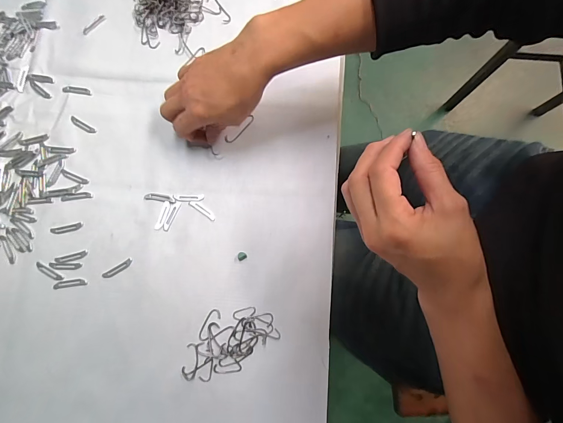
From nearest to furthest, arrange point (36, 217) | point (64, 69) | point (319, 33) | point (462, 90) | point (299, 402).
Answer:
1. point (319, 33)
2. point (299, 402)
3. point (36, 217)
4. point (64, 69)
5. point (462, 90)

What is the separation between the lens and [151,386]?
0.301m

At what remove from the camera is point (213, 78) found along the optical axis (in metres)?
0.273

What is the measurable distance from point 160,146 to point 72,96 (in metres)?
0.126

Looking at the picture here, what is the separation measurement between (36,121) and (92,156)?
8.0cm

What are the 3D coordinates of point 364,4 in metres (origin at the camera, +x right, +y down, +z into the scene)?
(0.065, -0.162, 0.236)

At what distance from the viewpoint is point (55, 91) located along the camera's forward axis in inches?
14.21

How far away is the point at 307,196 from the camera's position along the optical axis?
0.341 meters

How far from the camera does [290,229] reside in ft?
1.100

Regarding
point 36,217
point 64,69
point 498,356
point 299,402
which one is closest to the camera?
point 498,356

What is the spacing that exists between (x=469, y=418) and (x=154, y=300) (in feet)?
0.960

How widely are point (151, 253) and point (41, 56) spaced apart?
0.284 meters

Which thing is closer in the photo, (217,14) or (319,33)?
(319,33)

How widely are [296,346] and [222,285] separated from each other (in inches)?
3.89

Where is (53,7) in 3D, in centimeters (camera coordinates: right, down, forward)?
(-28.9, -25.7, 38.0)

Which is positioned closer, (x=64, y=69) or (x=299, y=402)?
(x=299, y=402)

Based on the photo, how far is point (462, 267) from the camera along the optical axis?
0.621 feet

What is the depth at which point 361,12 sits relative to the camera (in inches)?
9.36

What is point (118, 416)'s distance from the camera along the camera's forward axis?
11.67 inches

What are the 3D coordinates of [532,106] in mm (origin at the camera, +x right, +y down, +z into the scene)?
(1006, -420, 1207)

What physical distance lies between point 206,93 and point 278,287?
20.5cm

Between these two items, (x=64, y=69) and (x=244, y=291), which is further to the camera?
(x=64, y=69)

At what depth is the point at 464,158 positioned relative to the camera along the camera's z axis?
39.9cm
